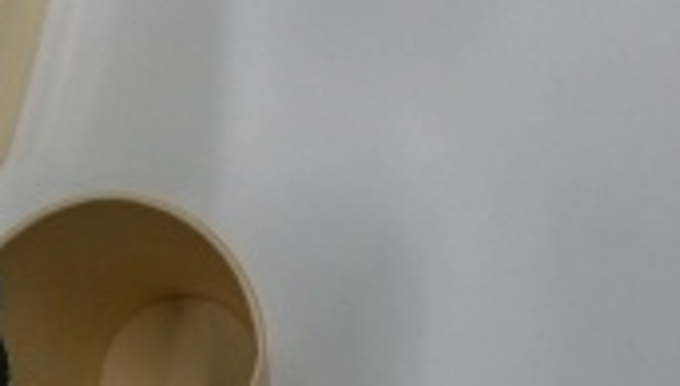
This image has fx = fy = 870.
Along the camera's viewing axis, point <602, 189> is twenty-eight centimetres out.
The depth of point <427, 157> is twenty-nine centimetres.
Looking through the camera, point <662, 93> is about twenty-nine centimetres away.
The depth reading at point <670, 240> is twenty-seven centimetres.
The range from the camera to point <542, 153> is twenty-eight centimetres.
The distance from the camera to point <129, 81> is thirty centimetres.
